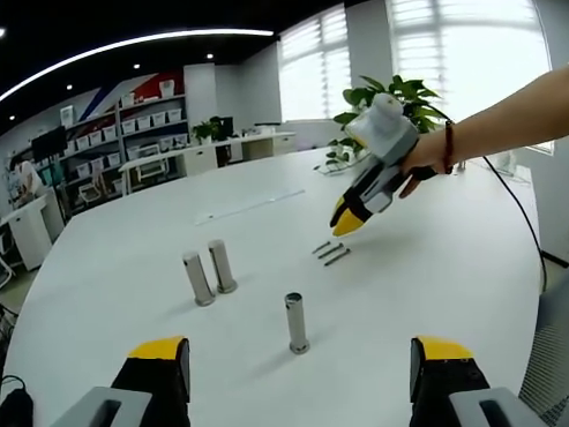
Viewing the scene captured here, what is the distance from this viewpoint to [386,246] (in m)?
0.350

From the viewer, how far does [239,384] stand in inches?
6.44

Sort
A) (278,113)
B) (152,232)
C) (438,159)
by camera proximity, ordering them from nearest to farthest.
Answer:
(438,159) < (152,232) < (278,113)

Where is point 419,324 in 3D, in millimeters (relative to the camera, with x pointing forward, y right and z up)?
(200, 136, -110)

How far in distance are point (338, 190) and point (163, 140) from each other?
4892 millimetres

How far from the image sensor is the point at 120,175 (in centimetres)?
407.4

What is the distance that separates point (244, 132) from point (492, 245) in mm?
3935

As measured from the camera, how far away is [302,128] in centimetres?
387.5

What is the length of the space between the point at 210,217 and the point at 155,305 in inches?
11.15

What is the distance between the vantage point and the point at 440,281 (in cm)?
25.6

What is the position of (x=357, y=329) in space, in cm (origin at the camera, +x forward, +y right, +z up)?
(21.0, 7.0, -11.2)

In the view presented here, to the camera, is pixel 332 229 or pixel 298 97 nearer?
pixel 332 229

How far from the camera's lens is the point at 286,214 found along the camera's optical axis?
1.645 feet

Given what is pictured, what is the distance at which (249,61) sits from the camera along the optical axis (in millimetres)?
4740

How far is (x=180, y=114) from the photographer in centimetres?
452.2

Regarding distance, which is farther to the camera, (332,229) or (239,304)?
(332,229)

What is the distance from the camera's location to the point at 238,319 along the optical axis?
24.0 cm

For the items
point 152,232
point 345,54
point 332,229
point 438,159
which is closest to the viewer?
point 438,159

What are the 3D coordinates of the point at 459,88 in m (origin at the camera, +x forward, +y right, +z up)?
(1.673, 1.650, 1.262)

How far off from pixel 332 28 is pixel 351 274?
377.4cm

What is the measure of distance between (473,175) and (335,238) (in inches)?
31.31

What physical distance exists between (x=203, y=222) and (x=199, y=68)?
5494 millimetres

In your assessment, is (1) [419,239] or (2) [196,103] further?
(2) [196,103]
